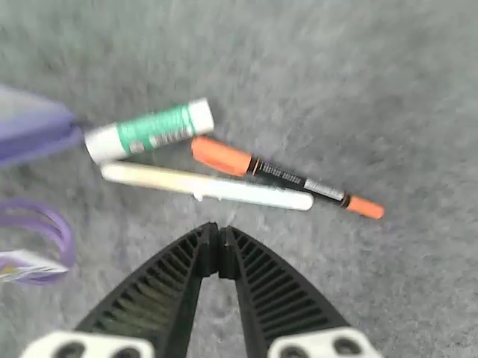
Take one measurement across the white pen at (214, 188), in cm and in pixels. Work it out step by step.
True span ≈ 14.7 cm
Endpoints: (101, 170), (312, 205)
Apparent span = √((312 − 101)² + (205 − 170)²) = 214 px
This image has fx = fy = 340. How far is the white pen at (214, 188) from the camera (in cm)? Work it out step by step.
Depth = focal length × true span ÷ apparent span = 340 × 14.7 ÷ 214 = 23.4 cm
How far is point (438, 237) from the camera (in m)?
0.24
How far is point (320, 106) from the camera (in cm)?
23.8
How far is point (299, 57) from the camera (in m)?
0.24
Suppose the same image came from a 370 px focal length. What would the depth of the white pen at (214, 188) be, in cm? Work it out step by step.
Depth = focal length × true span ÷ apparent span = 370 × 14.7 ÷ 214 = 25.4 cm
